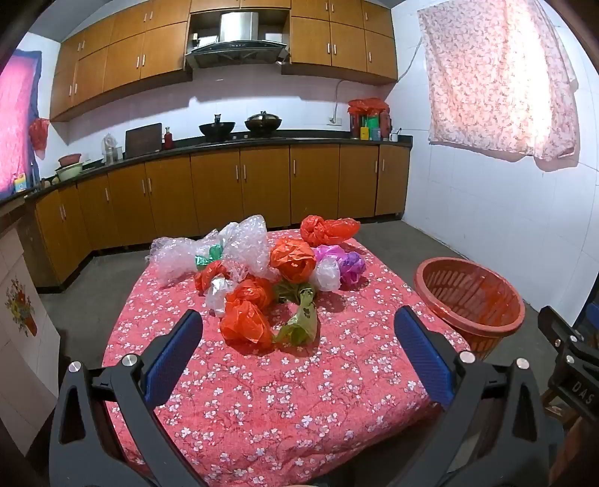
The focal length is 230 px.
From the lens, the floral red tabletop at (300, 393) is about 22 centimeters away.
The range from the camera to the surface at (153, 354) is 7 centimeters.
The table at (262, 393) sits 22 centimeters from the camera.
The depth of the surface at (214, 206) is 170 centimeters.
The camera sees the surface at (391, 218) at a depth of 225 centimeters.
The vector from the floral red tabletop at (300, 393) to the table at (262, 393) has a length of 4 centimeters.
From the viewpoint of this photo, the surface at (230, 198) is 171 centimeters away.
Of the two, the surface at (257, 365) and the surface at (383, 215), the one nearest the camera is the surface at (257, 365).
